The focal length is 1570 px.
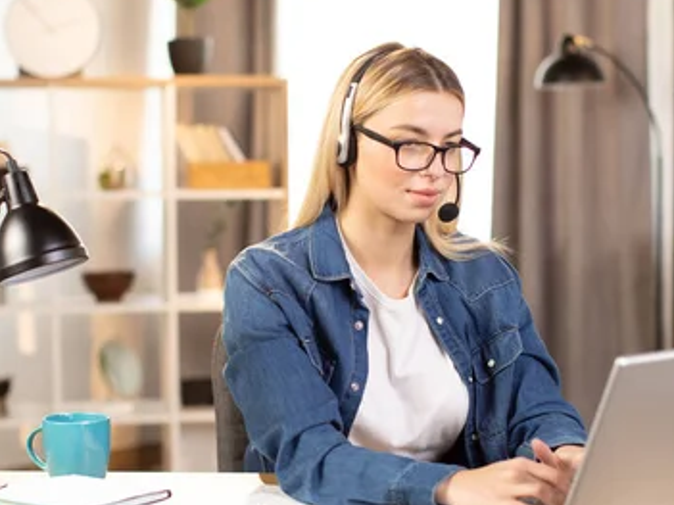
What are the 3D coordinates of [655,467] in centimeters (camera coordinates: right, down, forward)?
(33, 23, 164)

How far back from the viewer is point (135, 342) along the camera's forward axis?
5.48 metres

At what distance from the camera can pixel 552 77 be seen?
4.73 m

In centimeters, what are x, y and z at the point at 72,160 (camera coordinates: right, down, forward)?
(-90, -31, 538)

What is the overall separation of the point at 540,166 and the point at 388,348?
10.1 ft

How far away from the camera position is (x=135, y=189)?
5052 millimetres

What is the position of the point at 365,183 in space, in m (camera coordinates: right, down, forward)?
(0.04, -0.10, 2.18)

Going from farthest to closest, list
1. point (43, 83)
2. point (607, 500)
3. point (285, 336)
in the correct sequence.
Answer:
point (43, 83)
point (285, 336)
point (607, 500)

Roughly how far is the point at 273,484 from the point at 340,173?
49 centimetres

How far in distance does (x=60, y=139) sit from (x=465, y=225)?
4.60 feet

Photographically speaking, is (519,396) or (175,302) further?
(175,302)

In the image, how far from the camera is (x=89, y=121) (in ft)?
17.7

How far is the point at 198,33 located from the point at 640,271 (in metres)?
1.68

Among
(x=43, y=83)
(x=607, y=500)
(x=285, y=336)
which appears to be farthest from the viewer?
(x=43, y=83)

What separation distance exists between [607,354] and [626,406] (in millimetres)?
3778

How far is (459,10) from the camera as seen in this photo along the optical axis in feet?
17.2

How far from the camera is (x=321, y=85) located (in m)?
5.27

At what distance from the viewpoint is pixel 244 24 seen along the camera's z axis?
5.26m

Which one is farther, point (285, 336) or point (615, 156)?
point (615, 156)

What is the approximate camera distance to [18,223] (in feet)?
6.23

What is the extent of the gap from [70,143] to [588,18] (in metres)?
1.79

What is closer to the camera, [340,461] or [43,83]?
[340,461]

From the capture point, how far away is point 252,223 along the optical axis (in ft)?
17.3
